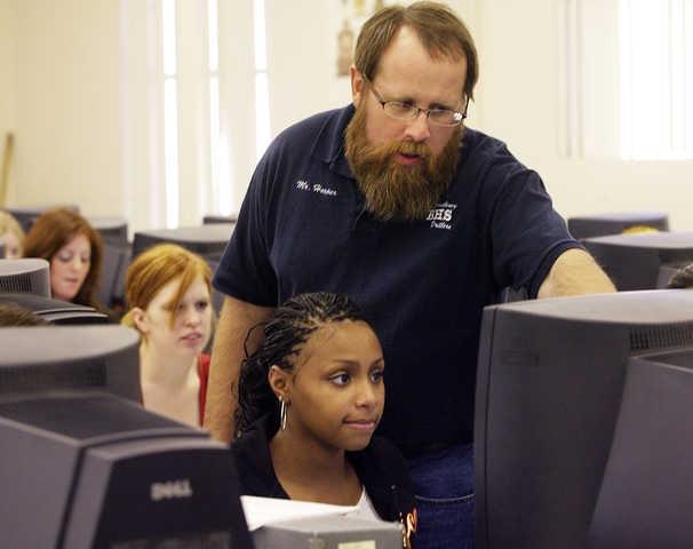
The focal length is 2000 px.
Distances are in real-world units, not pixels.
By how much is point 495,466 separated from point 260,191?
125 centimetres

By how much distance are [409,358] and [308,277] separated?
0.25 m

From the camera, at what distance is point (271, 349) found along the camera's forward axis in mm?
3314

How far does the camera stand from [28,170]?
48.6ft

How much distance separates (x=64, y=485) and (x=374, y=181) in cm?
171

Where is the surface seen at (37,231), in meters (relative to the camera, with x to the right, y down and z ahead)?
(-1.22, -0.17, 7.89)

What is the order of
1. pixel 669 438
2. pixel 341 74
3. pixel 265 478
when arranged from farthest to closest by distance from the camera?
pixel 341 74
pixel 265 478
pixel 669 438

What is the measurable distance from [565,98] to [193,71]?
3.19 m

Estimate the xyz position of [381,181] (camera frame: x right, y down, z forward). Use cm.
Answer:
(6, -15, 324)

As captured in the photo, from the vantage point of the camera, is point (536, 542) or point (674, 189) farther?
point (674, 189)

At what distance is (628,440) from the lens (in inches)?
87.8

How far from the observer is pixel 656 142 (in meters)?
9.38

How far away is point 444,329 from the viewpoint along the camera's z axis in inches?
128

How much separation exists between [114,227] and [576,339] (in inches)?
291

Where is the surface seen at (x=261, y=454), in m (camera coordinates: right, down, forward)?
(-0.13, 0.28, 3.15)

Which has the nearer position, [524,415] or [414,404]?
[524,415]

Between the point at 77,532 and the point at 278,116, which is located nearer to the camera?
the point at 77,532

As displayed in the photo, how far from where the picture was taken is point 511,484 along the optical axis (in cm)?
237

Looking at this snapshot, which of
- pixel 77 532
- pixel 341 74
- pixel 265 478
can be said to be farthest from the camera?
pixel 341 74

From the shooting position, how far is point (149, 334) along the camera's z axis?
5.81 m

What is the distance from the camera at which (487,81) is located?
33.4ft

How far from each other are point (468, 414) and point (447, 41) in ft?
1.99

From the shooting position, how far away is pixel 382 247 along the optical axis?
10.8ft
